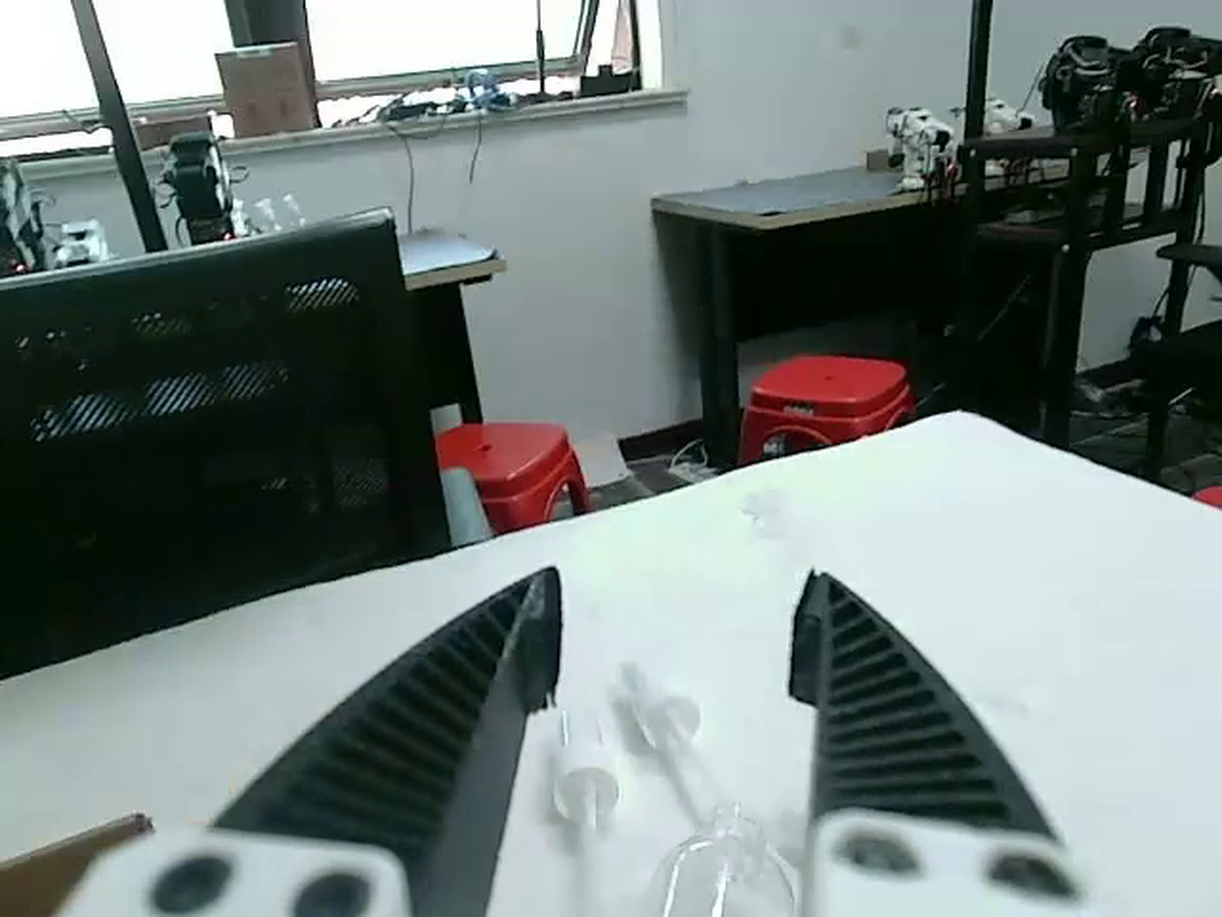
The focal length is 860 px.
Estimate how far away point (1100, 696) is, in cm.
36.2
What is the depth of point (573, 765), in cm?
35.2
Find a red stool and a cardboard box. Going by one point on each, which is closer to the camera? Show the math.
Red stool: pixel (520, 463), depth ≈ 152.5 cm
Cardboard box: pixel (270, 100), depth ≈ 187.2 cm
Comparison: 152.5 < 187.2
Closer to the camera: red stool
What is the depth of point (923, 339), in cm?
229.8
